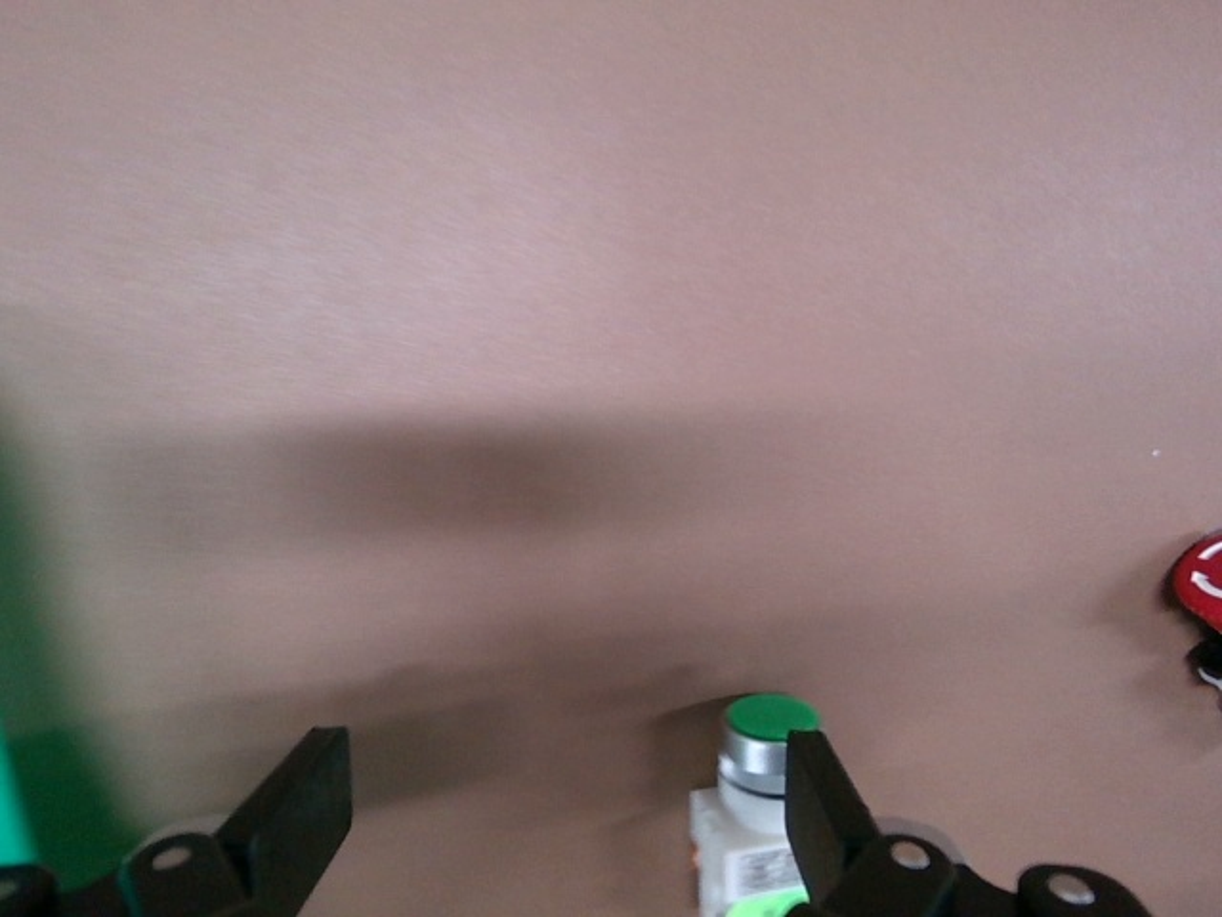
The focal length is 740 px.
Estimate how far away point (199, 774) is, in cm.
18.1
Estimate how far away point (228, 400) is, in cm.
17.2
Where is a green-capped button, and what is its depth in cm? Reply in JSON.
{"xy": [766, 717], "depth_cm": 19.8}
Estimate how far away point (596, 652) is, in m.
0.200
